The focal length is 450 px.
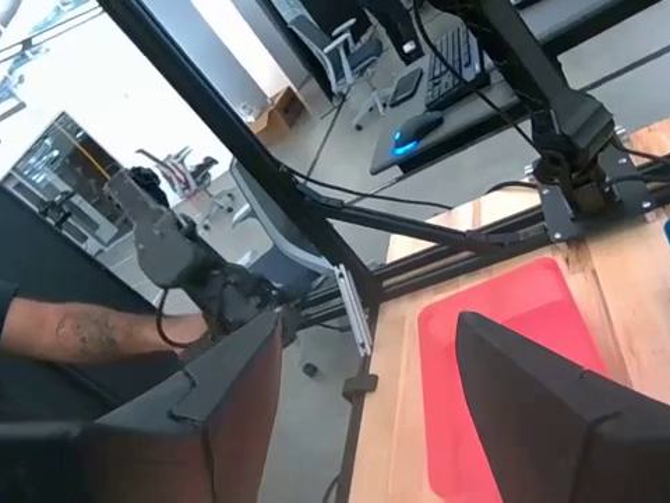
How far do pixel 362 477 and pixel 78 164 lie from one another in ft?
15.74

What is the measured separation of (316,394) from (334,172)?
2067 mm

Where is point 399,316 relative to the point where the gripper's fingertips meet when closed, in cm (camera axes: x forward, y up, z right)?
(63.3, -8.7, 9.7)

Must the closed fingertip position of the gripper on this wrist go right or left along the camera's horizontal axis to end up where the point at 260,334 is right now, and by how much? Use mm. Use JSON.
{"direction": "left", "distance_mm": 24}

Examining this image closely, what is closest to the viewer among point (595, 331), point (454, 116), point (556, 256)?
point (595, 331)

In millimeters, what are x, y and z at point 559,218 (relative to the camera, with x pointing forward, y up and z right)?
(639, 46, 316)

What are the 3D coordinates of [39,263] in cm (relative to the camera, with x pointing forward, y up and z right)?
(200.9, -5.4, -133.5)

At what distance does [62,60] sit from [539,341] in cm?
520.9

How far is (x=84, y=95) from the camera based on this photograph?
177.23 inches

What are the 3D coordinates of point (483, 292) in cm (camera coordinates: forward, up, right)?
(59.9, -5.5, 19.6)

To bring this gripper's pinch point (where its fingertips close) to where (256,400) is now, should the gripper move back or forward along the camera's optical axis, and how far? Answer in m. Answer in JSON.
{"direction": "back", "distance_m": 0.030}

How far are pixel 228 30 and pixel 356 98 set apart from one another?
59.56 inches

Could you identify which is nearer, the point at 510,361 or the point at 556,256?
the point at 510,361

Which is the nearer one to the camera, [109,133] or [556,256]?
[556,256]

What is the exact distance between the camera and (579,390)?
6.8cm

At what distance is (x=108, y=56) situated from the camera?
14.897ft

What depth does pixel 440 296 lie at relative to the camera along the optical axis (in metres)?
0.71

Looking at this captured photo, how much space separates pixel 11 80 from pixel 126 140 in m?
1.09

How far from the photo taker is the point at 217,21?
15.062 ft

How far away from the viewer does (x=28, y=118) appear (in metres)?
4.28

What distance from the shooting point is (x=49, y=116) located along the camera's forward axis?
14.357 ft

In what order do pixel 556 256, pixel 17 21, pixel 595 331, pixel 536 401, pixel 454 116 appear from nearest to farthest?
pixel 536 401 < pixel 595 331 < pixel 556 256 < pixel 454 116 < pixel 17 21

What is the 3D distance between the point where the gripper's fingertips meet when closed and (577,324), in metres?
0.51

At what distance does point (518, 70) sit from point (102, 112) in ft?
16.36

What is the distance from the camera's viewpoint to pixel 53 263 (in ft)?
6.76

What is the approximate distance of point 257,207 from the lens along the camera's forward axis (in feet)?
6.23

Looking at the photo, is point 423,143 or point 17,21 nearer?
point 423,143
